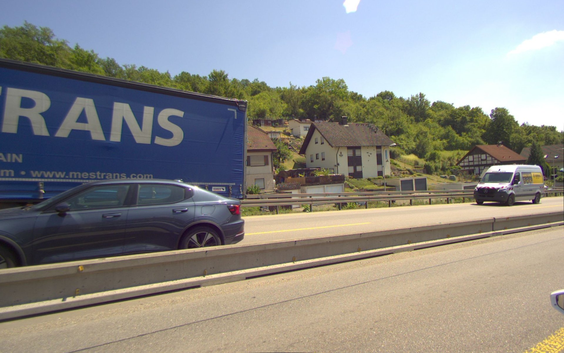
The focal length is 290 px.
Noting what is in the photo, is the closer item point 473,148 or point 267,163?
point 267,163

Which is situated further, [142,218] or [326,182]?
[326,182]

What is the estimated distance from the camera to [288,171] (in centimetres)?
4330

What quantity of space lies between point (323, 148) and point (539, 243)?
44.9 m

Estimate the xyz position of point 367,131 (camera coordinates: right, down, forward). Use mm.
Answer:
(15631, -8485, 54333)

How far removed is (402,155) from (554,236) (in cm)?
7037

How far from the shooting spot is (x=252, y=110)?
8.64 metres

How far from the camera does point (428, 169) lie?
64.2 m

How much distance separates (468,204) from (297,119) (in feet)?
211

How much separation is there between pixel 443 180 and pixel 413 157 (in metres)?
18.4

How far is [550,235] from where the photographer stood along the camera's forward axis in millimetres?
8070

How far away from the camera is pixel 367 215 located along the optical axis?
39.5 feet

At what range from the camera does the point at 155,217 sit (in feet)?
15.0

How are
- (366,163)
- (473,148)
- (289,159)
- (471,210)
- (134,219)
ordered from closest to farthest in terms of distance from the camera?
(134,219), (471,210), (366,163), (289,159), (473,148)

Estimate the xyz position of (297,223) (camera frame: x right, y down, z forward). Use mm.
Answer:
(448, 1459, 9766)

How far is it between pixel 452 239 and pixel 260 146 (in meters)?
5.84

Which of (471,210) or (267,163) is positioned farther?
(471,210)

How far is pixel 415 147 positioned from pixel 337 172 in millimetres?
48661

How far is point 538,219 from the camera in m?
9.93

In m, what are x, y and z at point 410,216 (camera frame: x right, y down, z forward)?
(5.21, 1.48, 11.89)

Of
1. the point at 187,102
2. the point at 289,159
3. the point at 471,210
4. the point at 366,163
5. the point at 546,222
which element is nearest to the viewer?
the point at 187,102

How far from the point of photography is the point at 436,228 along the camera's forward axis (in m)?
6.99

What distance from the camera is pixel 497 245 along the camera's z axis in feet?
21.8
